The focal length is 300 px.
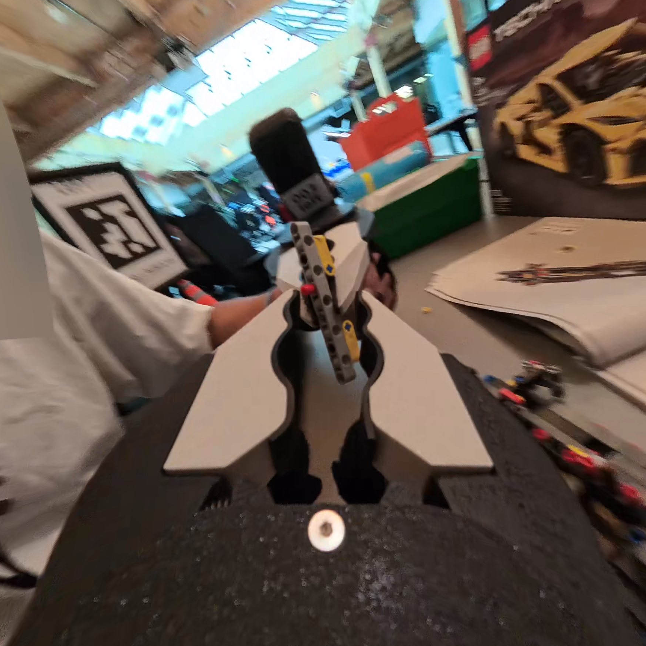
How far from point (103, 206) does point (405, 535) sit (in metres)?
0.873

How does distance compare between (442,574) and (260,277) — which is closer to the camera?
(442,574)

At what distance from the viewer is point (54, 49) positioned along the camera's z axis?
368.1 cm

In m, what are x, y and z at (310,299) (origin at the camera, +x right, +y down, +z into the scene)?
(-0.006, -0.013, 0.159)

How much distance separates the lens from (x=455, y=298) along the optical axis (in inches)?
14.12

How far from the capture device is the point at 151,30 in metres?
3.887

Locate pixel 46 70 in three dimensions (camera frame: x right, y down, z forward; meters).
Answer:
(-3.447, -3.174, 3.870)

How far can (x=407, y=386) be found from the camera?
3.22 inches

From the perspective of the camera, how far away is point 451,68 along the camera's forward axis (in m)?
4.732

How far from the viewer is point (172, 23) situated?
12.901 feet

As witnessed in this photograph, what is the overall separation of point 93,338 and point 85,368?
0.043m

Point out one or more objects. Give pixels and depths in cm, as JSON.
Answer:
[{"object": "grey beam", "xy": [322, 303], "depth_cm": 15.0}, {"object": "green bin", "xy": [426, 207], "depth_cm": 51.6}]

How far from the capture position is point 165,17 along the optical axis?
387.7 centimetres

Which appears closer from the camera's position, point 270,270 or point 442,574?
point 442,574

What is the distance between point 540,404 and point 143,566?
23.9cm

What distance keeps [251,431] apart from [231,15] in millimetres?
5805

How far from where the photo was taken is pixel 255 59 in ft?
16.547

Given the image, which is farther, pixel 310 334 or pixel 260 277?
pixel 260 277
